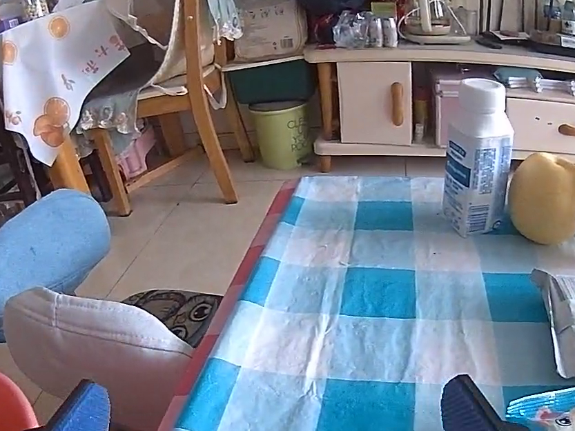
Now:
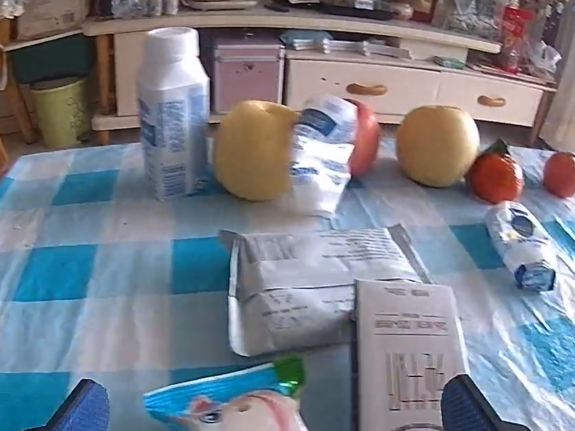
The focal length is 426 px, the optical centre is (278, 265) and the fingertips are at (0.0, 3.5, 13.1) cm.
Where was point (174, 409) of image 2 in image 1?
[527, 416]
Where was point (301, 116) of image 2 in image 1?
out of view
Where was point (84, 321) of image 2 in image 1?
[419, 338]
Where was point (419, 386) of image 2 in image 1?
out of view
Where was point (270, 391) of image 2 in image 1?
out of view
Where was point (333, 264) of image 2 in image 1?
out of view
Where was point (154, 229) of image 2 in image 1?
[464, 262]
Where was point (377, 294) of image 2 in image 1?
out of view
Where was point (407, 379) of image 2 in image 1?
out of view
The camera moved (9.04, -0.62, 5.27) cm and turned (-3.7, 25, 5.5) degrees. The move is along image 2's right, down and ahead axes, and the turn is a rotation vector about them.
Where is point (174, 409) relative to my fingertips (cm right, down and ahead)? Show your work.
Same point in image 1: (527, 416)
Lens distortion: too large to triangulate
Estimated depth ≈ 17.3 cm
Right of the camera ≈ -4.5 cm
Down from the camera ≈ 6.3 cm
From the fingertips = (right, down, depth) - fingertips = (-4.5, 6.3, 17.3) - (0.0, 3.5, 13.1) = (-4.5, 2.8, 4.2) cm
If I closed now, would that point be between the fingertips? no
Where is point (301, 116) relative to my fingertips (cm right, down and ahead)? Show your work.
Same point in image 1: out of view, so can't triangulate
Estimated depth ≈ 29.9 cm
Right of the camera ≈ 1.7 cm
Down from the camera ≈ -10.9 cm
From the fingertips = (right, down, depth) - fingertips = (1.7, -10.9, 29.9) - (0.0, 3.5, 13.1) = (1.7, -14.4, 16.8) cm
If I closed now, would that point be between the fingertips? no
